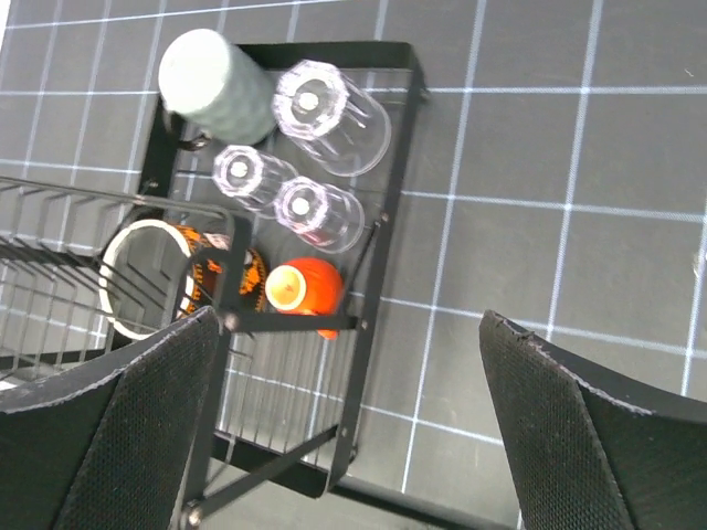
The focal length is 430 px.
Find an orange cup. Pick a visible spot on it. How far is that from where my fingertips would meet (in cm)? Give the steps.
Where the fingertips would meet: at (347, 316), depth: about 14.9 cm
Orange cup: at (305, 286), depth: about 37.7 cm
Ahead = object depth - fingertip depth = 37.7 - 14.9 = 22.8 cm
Right of the fingertips: about -4.0 cm
Down from the fingertips: about 0.1 cm
Straight-line distance = sqrt(ahead^2 + right^2 + down^2) = sqrt(22.8^2 + (-4.0)^2 + 0.1^2) = 23.1 cm
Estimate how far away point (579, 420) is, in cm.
8.5
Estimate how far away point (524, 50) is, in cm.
40.9
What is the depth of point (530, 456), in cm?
10.7
